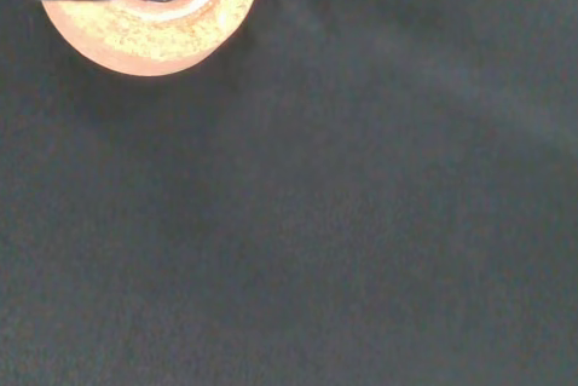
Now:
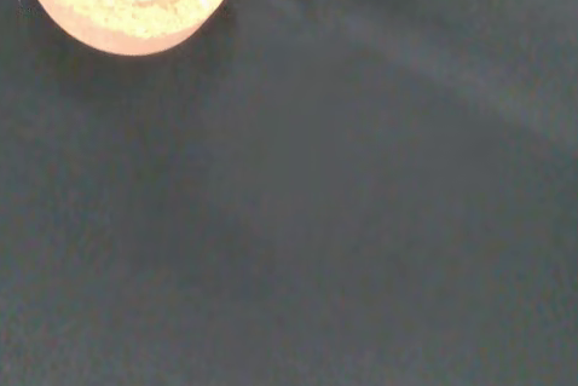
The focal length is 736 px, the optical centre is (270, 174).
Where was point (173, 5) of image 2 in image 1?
[191, 27]
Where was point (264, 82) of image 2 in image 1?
[284, 103]
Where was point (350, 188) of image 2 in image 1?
[372, 212]
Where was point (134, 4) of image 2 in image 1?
[150, 25]
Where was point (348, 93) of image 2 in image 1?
[372, 114]
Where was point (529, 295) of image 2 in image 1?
[558, 325]
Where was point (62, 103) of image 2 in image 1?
[75, 126]
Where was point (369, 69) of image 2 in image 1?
[393, 89]
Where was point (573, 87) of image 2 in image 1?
out of view
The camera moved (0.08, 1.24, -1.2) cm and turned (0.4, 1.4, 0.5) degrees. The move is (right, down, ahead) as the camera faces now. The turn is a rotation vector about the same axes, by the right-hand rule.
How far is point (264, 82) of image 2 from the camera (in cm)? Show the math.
Match in image 1: (284, 103)
Lens distortion: small
Corrected for the turn = (284, 103) rotated by (-0.4, -1.4, -0.5) degrees = (265, 108)
Parallax in y = 108 - 82 = 26 px
Pixels from centre = 108 - 174 = -66 px
Depth = (focal length * move down - pixels from centre * move ahead) / parallax = (736 * 1.24 - (-66) * (-1.2)) / 26 = (912.64 - 79.2) / 26 = 833.44 / 26 = 32.1 cm
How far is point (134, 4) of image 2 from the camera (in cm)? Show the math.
Match in image 1: (150, 25)
Lens distortion: small
Corrected for the turn = (150, 25) rotated by (-0.4, -1.4, -0.5) degrees = (130, 31)
Parallax in y = 31 - 4 = 27 px
Pixels from centre = 31 - 174 = -143 px
Depth = (focal length * move down - pixels from centre * move ahead) / parallax = (736 * 1.24 - (-143) * (-1.2)) / 27 = (912.64 - 171.6) / 27 = 741.04 / 27 = 27.4 cm
